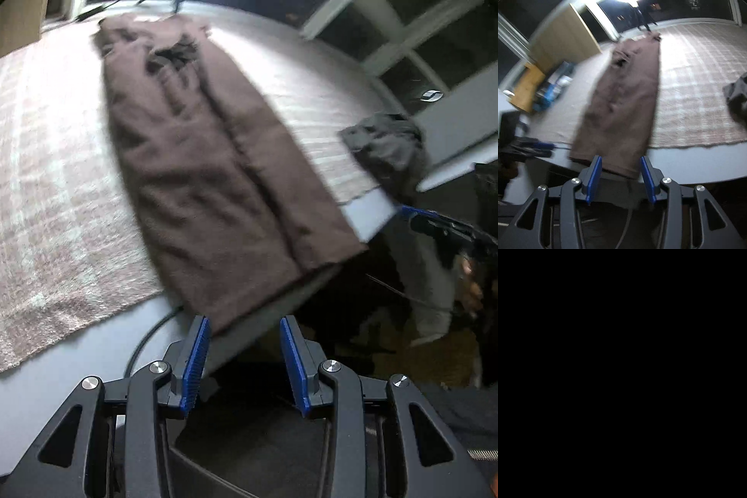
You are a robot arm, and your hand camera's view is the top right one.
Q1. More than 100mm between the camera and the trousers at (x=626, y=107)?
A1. yes

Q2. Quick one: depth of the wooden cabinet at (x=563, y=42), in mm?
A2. around 561mm

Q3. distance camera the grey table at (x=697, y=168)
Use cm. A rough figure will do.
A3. around 16cm

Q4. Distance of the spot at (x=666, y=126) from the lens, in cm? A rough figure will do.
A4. around 23cm

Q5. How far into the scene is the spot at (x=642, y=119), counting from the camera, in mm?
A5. around 238mm

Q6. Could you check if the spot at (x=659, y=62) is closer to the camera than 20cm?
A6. no

